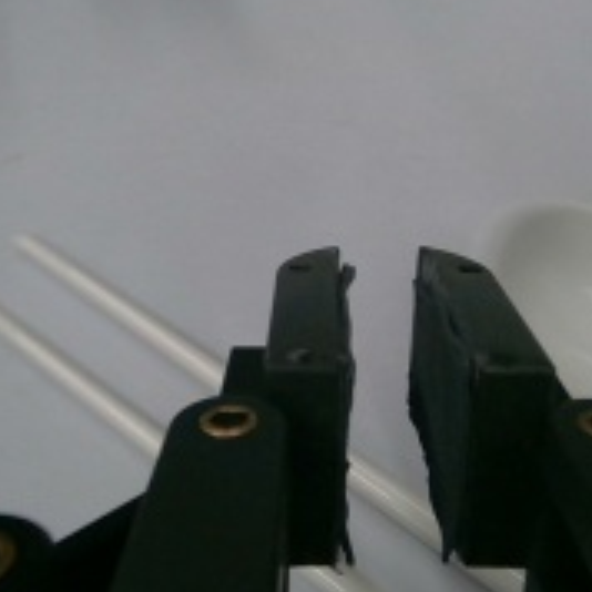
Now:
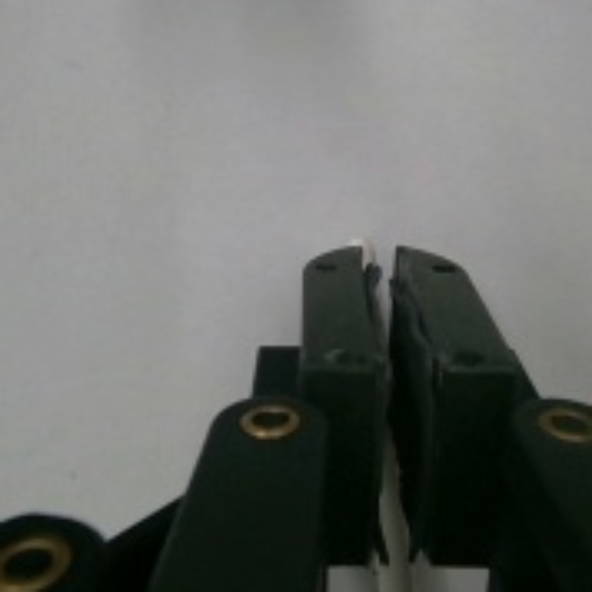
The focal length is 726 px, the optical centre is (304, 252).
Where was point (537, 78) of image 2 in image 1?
out of view
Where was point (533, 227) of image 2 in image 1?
[375, 57]
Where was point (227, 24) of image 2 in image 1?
out of view
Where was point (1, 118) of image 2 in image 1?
[42, 79]
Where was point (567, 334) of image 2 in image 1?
[404, 105]
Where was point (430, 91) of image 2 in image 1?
[299, 3]
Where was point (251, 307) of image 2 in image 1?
[216, 136]
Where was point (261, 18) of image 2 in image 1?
out of view
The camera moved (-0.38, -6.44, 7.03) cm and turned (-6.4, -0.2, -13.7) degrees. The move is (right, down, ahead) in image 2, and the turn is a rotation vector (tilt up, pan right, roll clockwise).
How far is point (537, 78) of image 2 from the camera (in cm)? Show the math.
Match in image 1: out of view, so can't triangulate
Depth by eye ≈ 13.3 cm
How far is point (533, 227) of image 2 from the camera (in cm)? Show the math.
Match in image 1: (375, 57)
Lens distortion: small
With the camera's turn undone = (375, 57) rotated by (6.4, 0.2, 13.7) degrees = (436, -8)
Disparity in y = -8 - 227 = -235 px
Pixels from centre = -8 - 252 = -260 px
Depth = (focal length × move down - pixels from centre × move ahead) / disparity = (726 × (-6.44) - (-260) × 7.03) / (-235) = (-4675.44 - (-1827.8)) / (-235) = -2847.64 / (-235) = 12.1 cm
